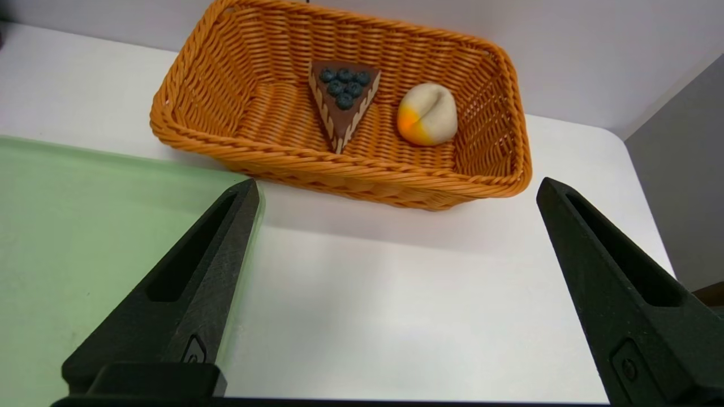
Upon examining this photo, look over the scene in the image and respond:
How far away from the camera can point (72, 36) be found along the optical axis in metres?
0.418

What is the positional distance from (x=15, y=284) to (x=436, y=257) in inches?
13.05

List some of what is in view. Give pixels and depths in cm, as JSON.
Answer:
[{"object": "bun", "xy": [428, 115], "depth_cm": 36.5}, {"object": "cake wedge", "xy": [341, 99], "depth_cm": 33.7}]

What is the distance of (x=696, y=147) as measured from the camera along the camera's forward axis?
494 mm

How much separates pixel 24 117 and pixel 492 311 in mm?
473

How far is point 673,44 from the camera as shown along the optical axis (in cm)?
37.4

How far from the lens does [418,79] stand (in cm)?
39.7

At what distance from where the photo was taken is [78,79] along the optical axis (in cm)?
38.5

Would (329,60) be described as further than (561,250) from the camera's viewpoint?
Yes

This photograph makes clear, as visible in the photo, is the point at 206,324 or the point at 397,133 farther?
the point at 397,133

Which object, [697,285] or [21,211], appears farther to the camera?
[697,285]

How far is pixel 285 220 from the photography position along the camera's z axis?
1.094ft

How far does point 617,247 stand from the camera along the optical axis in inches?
3.54

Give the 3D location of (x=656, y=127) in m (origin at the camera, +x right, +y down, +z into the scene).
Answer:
(0.379, -0.102, 0.472)

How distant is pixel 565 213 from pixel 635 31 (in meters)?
0.381

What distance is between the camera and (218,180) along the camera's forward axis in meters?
0.337

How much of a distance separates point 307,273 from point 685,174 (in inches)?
22.61

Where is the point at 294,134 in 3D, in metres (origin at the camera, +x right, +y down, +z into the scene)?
(-0.071, -0.072, 0.373)
